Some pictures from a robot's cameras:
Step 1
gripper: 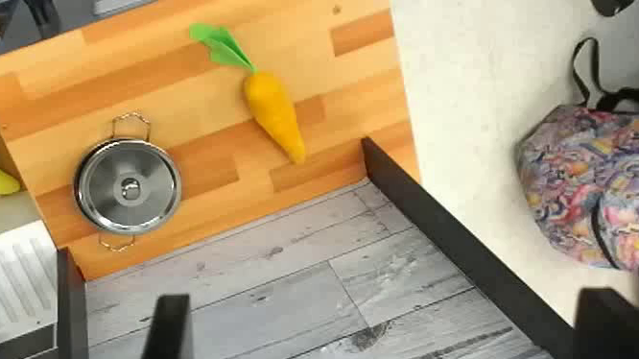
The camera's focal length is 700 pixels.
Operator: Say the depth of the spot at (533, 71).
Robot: 1.42 metres.
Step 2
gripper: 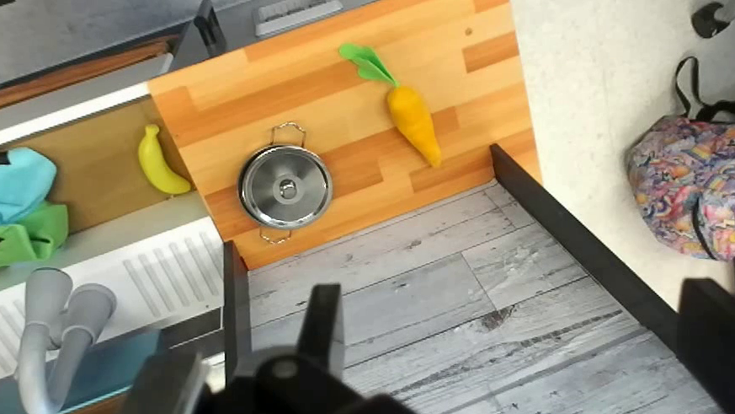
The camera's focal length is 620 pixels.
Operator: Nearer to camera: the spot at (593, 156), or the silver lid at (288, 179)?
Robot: The silver lid at (288, 179).
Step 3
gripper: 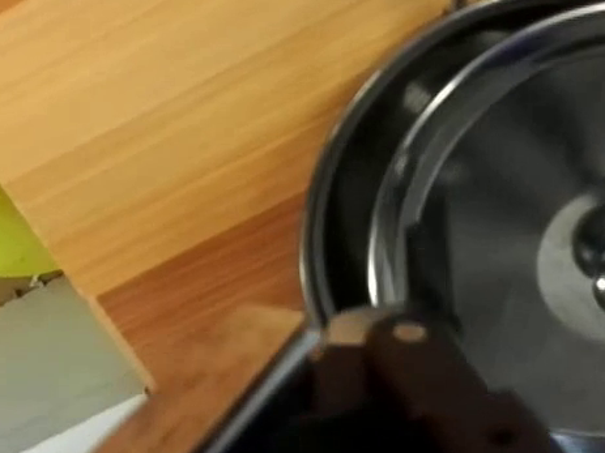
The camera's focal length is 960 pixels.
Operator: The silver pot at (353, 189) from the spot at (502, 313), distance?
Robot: 0.04 metres.
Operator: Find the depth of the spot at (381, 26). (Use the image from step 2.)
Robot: 0.67 metres.
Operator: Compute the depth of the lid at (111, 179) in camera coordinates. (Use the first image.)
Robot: 0.65 metres.
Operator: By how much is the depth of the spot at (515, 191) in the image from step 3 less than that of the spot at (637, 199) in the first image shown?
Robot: 1.08 metres.
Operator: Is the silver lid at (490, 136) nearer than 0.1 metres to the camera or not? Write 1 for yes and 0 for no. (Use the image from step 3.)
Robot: 0
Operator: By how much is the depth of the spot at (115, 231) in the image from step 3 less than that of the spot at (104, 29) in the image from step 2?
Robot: 0.95 metres.
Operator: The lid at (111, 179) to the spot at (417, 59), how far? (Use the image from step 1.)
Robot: 0.82 metres.
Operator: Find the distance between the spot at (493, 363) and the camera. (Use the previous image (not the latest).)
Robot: 0.49 metres.
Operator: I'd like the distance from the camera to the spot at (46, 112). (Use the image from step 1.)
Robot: 0.65 metres.
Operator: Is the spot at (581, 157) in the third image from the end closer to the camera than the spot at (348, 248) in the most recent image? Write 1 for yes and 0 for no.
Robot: 0
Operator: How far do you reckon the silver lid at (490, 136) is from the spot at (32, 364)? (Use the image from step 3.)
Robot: 0.16 metres.
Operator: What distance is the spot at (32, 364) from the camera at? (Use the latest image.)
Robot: 0.27 metres.
